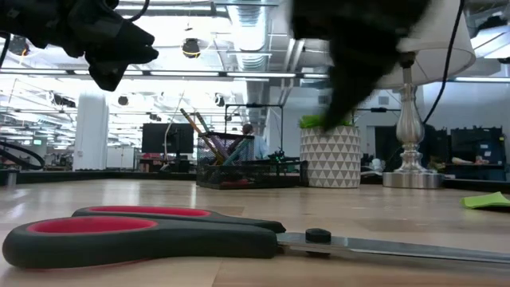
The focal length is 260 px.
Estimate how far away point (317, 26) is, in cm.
26.0
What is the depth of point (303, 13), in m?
0.242
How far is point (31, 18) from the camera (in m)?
0.287
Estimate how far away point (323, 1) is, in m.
0.231
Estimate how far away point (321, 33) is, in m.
0.271
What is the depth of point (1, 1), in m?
0.283
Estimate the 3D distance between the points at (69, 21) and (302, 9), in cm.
23.2
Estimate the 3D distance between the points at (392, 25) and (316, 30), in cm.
7.5
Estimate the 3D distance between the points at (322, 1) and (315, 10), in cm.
0.9
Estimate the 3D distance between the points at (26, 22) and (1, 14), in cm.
2.8
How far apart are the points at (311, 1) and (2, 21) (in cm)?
34.1
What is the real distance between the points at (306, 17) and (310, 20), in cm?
0.5
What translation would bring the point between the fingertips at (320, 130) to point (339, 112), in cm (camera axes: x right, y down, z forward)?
1.2, -1.4, -1.8
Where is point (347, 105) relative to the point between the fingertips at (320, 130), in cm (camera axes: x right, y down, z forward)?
1.7, -2.0, -2.1
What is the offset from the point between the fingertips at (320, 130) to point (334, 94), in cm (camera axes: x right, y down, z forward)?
0.7, -3.0, -1.9
